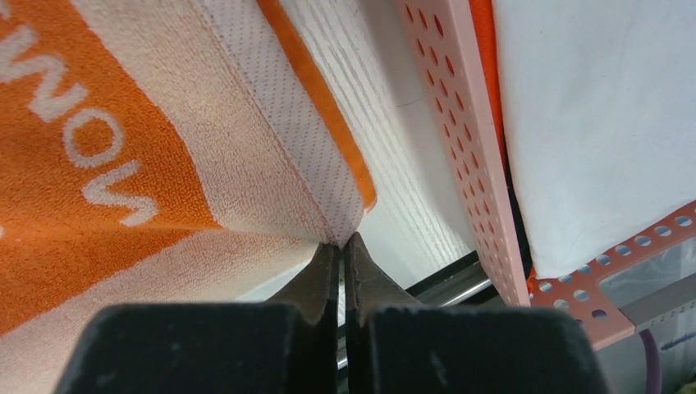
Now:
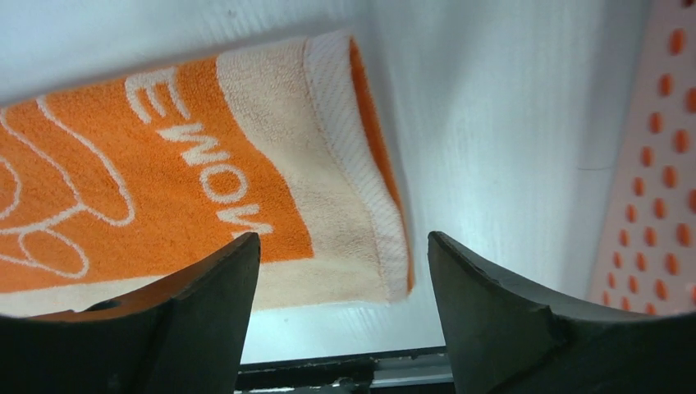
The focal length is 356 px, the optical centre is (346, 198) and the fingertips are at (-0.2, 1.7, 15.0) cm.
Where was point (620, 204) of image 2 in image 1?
[441, 126]
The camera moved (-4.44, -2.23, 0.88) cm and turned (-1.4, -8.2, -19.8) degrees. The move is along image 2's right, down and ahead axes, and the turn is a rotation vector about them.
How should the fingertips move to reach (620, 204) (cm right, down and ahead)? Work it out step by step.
Same point in image 1: (441, 126)
Lens distortion: small
Corrected for the turn = (441, 126) rotated by (1.4, 8.2, 19.8) degrees = (520, 161)
Disparity in x = 520 - 620 = -100 px
Pixels from centre = 520 - 346 = 174 px
Depth = (focal length · move right - pixels from centre · move ahead) / disparity = (356 · (-4.44) - 174 · 0.88) / (-100) = (-1580.64 - 153.12) / (-100) = -1733.76 / (-100) = 17.3 cm
Right of the camera ≈ 13.5 cm
Down from the camera ≈ 0.3 cm
Offset = (right, down, depth) - fingertips = (13.5, 0.3, 17.3) - (-0.2, 1.7, 15.0) = (13.7, -1.4, 2.3) cm
Would closing now pinch that exact spot? no
